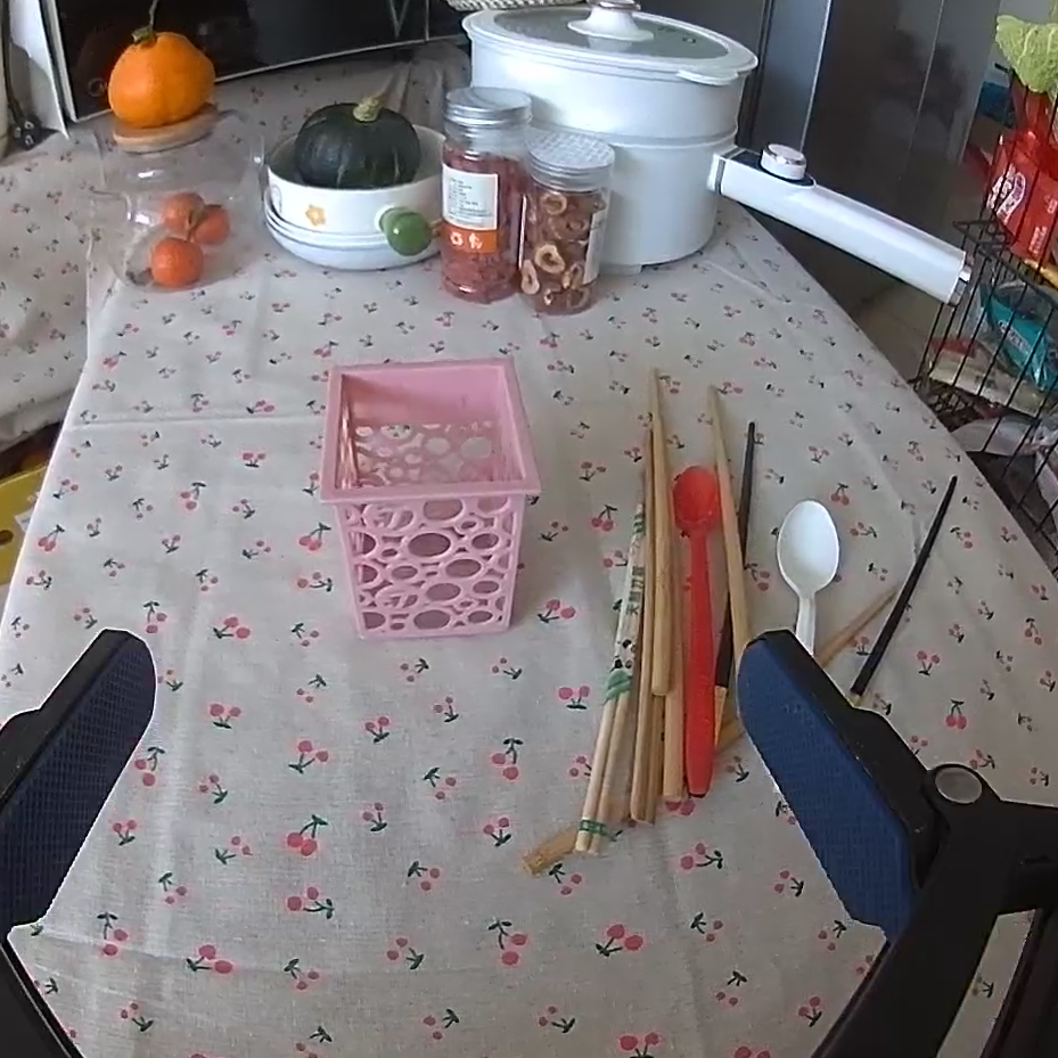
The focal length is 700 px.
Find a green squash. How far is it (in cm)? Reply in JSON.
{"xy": [354, 148], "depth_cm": 49.3}
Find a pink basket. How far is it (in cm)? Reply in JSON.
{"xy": [429, 539], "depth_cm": 26.3}
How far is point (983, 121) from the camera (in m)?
1.81
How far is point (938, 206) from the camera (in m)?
1.14
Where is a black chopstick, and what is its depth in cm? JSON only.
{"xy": [924, 554], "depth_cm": 33.2}
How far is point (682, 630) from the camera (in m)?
0.30
